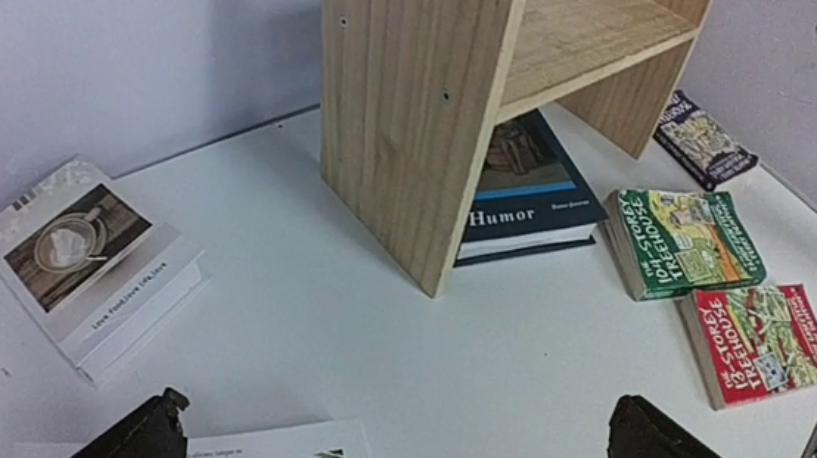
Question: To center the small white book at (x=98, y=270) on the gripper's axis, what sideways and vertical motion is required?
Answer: The in-plane displacement from the gripper axis to the small white book at (x=98, y=270) amounts to 27.1 cm to the left and 15.6 cm down.

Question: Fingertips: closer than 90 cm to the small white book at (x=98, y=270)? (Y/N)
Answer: Y

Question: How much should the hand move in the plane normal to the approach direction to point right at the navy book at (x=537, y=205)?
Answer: In the tool frame, pointing the fingers straight at the navy book at (x=537, y=205) calls for a shift of 14.2 cm to the right and 16.0 cm down.

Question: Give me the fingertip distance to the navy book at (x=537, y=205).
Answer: The separation between the fingertips and the navy book at (x=537, y=205) measures 44.5 cm.

